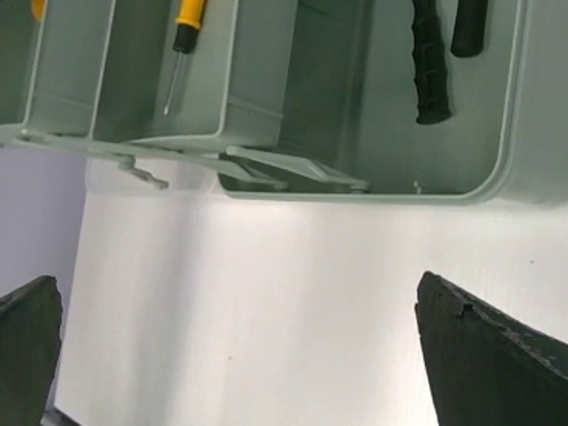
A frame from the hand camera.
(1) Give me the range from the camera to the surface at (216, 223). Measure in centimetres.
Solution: 60.1 centimetres
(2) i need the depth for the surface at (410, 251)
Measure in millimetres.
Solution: 425 millimetres
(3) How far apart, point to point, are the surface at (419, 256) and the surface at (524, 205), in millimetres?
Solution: 80 millimetres
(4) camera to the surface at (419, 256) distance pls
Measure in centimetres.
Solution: 41.9 centimetres
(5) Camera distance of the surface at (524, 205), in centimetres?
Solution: 37.0 centimetres
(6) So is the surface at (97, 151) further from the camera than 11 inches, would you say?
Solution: Yes
